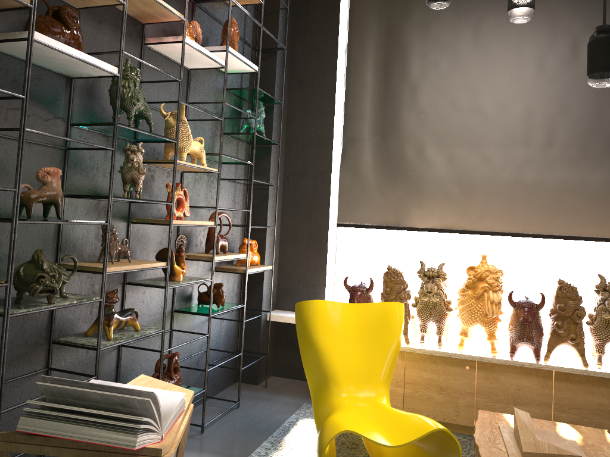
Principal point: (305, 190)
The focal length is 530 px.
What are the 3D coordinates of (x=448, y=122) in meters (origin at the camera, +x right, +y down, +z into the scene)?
(1.14, -0.53, 4.17)

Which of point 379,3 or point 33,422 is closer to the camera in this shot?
point 33,422

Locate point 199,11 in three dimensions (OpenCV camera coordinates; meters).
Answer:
(-0.71, -1.20, 3.55)

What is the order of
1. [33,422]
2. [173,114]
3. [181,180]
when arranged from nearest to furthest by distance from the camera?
[33,422] < [173,114] < [181,180]

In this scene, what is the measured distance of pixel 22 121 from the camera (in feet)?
6.24

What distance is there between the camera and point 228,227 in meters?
4.04

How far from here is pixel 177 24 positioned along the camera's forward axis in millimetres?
3295

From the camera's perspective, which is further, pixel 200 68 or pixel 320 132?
pixel 320 132

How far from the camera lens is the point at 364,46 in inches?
175

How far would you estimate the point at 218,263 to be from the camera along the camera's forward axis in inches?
154

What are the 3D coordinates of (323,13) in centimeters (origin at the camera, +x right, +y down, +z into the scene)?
(16, -154, 459)

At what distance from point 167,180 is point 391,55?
2.18 m

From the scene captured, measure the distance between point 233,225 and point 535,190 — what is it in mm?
2254

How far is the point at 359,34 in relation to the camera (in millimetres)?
4472

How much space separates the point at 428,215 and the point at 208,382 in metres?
2.08

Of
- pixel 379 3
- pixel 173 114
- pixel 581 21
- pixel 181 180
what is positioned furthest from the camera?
pixel 379 3

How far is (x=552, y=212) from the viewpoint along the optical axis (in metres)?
3.89

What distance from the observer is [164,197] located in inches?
127

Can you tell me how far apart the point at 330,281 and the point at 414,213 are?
947 mm

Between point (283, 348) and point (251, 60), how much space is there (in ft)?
7.98

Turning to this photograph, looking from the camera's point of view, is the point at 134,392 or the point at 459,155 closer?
the point at 134,392

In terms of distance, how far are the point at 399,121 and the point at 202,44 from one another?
168 cm

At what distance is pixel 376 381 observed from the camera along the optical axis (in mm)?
2896
